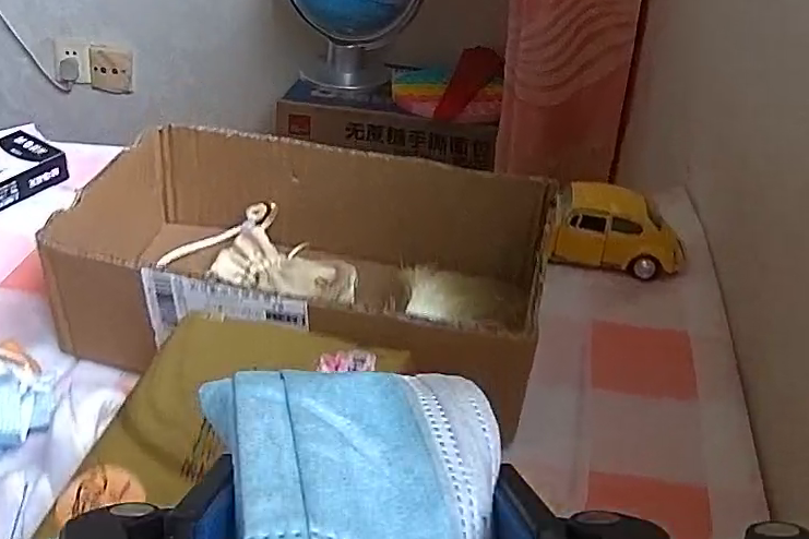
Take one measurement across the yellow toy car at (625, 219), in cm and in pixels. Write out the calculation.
Actual size: about 4.8 cm
Edges: (614, 269), (632, 191)
Size in the image = sqrt((632 - 614)^2 + (269 - 191)^2) = 80 px
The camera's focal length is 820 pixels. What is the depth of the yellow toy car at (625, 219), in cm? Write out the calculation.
Distance = focal length * actual size / size in the image = 820 * 4.8 / 80 = 49.2 cm
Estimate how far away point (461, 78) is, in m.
1.205
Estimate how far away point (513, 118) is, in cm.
92.0
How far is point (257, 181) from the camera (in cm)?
45.4
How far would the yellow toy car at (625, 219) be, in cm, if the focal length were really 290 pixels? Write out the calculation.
Distance = focal length * actual size / size in the image = 290 * 4.8 / 80 = 17.4 cm
